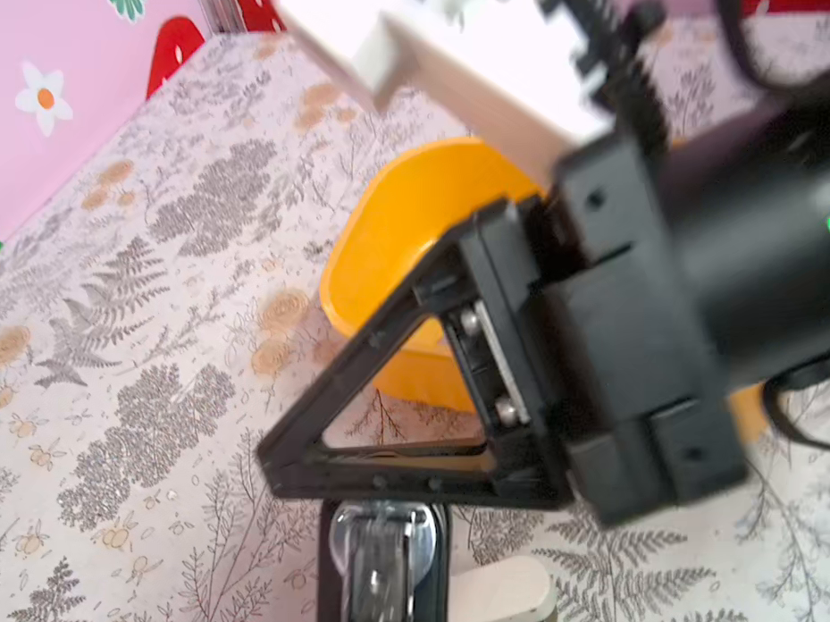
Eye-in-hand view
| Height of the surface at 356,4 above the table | 22.9 cm |
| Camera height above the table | 28.5 cm |
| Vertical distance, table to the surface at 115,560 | 0.0 cm |
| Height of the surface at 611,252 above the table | 20.7 cm |
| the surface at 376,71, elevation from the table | 21.7 cm |
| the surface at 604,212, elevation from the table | 21.2 cm |
